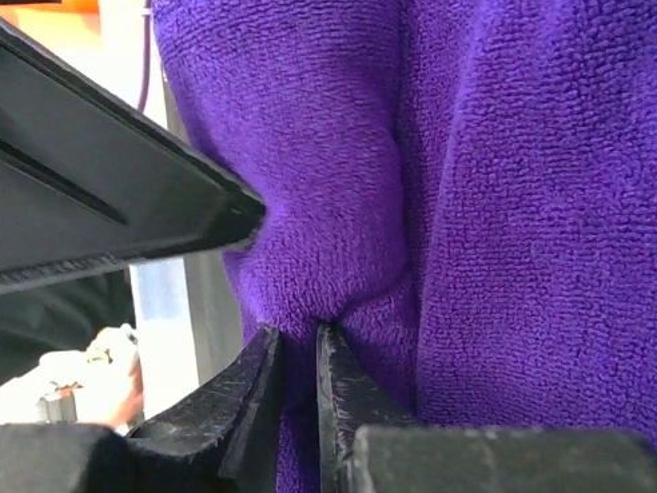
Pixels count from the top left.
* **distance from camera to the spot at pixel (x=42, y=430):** 0.033 metres
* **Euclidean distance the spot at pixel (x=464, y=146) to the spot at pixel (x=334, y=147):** 0.028 metres
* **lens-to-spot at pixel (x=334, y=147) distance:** 0.118 metres
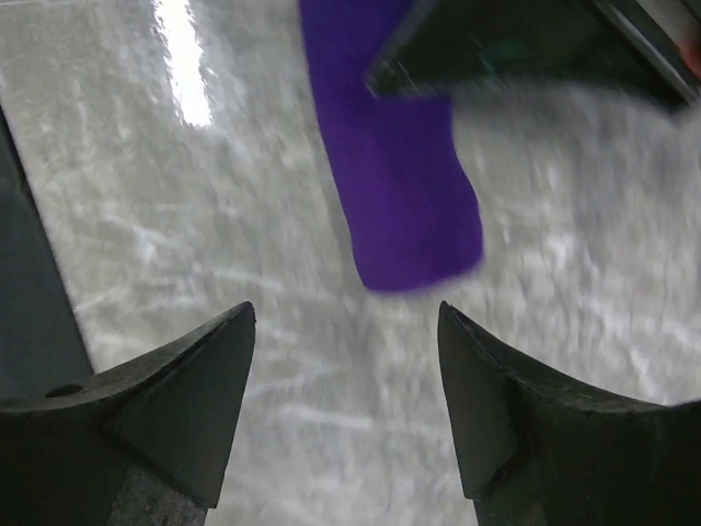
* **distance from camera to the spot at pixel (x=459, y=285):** 0.264 metres
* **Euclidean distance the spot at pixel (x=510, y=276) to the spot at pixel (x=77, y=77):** 0.260 metres
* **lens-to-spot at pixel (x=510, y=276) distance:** 0.266 metres
